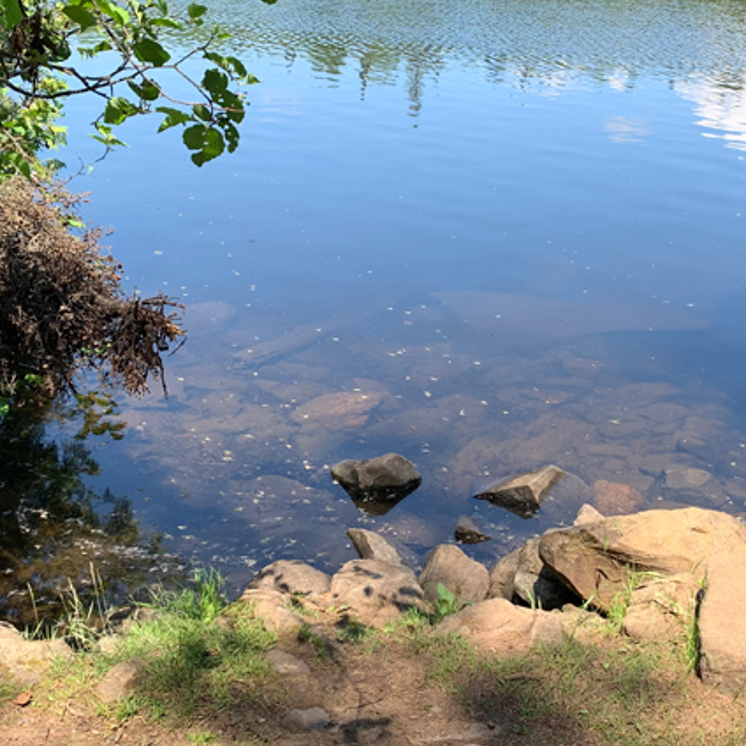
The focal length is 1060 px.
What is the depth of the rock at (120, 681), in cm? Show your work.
Endpoints: (100, 701), (142, 660)
True span ≈ 27.5 cm
Span in pixels = sqrt((142 - 100)^2 + (701 - 660)^2) = 59 px
Depth = focal length * true span / span in pixels = 1060 * 27.5 / 59 = 494.1 cm
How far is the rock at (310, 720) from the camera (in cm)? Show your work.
Endpoints: (283, 721), (331, 718)
True span ≈ 21.4 cm
Span in pixels = sqrt((331 - 283)^2 + (721 - 718)^2) = 48 px
Depth = focal length * true span / span in pixels = 1060 * 21.4 / 48 = 472.6 cm
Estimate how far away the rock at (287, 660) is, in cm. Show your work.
Endpoints: (265, 654), (309, 672)
True span ≈ 23.6 cm
Span in pixels = sqrt((309 - 265)^2 + (672 - 654)^2) = 48 px
Depth = focal length * true span / span in pixels = 1060 * 23.6 / 48 = 521.2 cm
